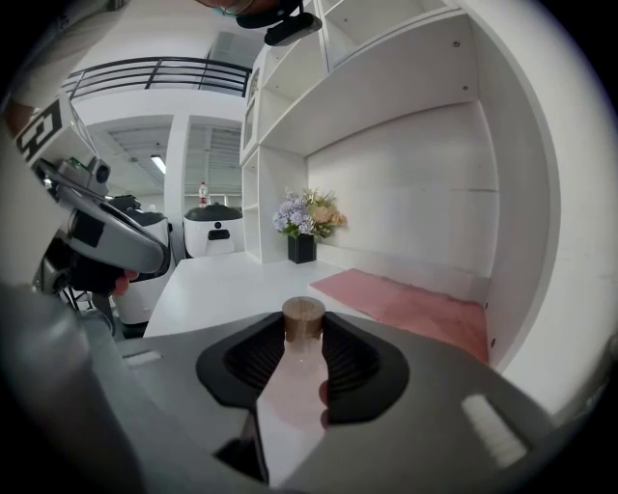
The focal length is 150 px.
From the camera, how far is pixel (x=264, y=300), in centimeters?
Somewhere near 32.4cm.
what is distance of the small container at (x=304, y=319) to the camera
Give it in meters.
I'd say 0.091m.
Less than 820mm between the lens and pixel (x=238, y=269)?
yes
